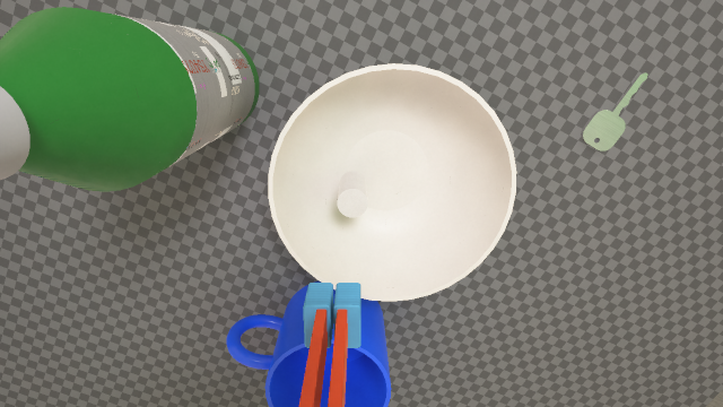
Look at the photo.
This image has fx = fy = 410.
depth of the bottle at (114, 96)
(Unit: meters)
0.14 m.
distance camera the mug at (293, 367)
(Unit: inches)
13 in.
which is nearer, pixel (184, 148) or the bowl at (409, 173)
Pixel (184, 148).
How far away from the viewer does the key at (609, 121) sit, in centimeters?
30 cm.
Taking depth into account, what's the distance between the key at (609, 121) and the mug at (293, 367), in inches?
12 in.
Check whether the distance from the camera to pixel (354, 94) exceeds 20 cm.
Yes.
